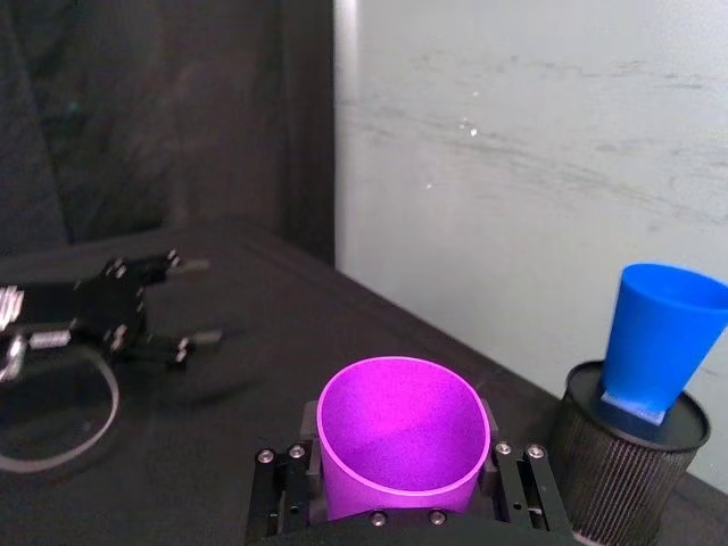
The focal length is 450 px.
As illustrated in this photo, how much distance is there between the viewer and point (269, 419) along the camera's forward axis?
0.39 m

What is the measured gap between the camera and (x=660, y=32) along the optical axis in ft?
1.67

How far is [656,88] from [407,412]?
0.56 metres

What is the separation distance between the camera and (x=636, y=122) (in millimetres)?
550

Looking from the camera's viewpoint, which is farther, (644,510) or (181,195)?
(181,195)

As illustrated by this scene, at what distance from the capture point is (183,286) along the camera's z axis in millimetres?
587

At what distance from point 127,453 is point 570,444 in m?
0.32

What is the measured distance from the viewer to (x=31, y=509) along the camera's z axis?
301mm

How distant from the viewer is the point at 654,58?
0.52 meters

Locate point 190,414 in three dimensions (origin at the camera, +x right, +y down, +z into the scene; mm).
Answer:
(-149, 122, 386)

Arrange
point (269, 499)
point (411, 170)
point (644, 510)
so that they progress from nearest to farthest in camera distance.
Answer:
point (269, 499)
point (644, 510)
point (411, 170)

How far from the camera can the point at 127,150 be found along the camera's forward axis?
0.70 metres

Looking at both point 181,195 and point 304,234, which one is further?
point 304,234

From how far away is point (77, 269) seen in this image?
0.62 m

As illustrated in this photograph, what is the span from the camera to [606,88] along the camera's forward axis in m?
0.56

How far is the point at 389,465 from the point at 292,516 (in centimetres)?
6.1

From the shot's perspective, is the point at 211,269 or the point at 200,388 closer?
the point at 200,388

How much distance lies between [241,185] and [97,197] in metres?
0.25

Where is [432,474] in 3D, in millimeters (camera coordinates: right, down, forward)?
(26, 76, 168)

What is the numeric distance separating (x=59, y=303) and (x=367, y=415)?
26.0 cm

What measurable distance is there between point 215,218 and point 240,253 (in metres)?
0.17

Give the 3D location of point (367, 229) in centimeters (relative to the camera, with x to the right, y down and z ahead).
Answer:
(1.1, -10.1, 101.7)

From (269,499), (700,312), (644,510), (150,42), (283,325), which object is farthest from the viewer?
(150,42)
